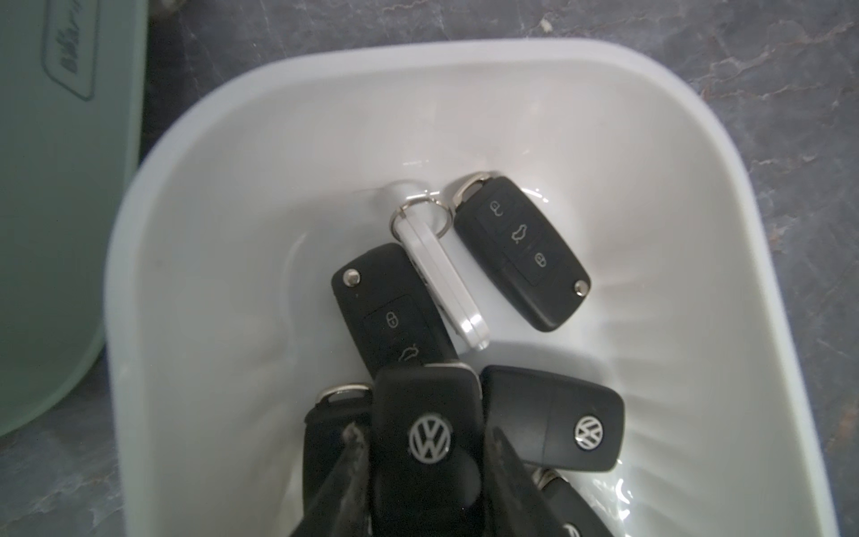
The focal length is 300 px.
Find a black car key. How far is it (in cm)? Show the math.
Location: (427, 441)
Opposite edges: (372, 448), (482, 448)
Apparent span = 482 - 372 = 110 px
Physical span ≈ 3.1 cm
Depth = focal length * physical span / apparent span = 300 * 3.1 / 110 = 8.5 cm
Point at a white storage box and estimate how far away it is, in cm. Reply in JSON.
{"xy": [418, 54], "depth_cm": 7.6}
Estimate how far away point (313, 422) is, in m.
0.109
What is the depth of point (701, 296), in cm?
10.1
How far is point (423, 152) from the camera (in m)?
0.112
